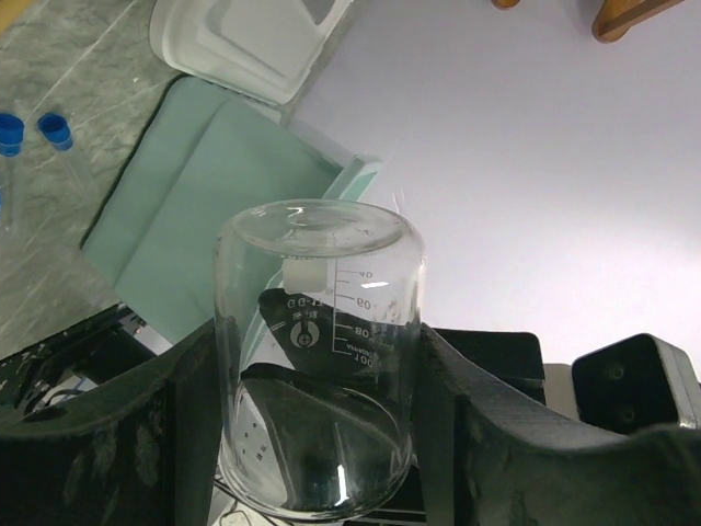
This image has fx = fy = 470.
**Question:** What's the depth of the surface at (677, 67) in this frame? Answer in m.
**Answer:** 0.641 meters.

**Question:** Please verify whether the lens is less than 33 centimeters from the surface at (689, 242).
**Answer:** No.

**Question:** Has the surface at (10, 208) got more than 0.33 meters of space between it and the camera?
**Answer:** No.

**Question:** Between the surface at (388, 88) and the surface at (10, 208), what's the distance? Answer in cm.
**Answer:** 54.7 centimeters.

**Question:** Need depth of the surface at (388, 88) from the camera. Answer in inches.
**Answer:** 27.3 inches.

